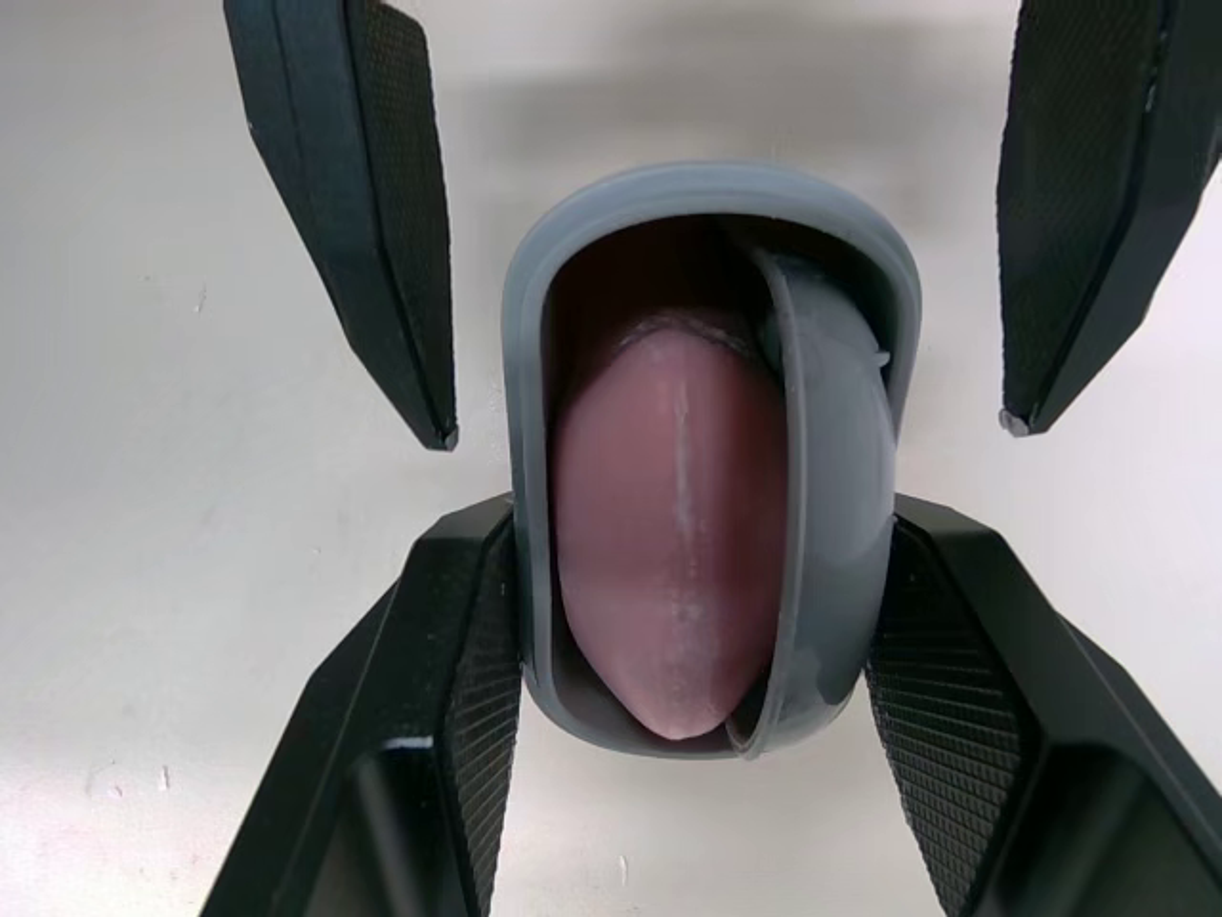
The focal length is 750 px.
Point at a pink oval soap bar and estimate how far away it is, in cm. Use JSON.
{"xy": [669, 447], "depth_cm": 6.8}
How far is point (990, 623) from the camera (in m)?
0.063
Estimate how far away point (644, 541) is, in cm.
6.9
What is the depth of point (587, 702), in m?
0.083
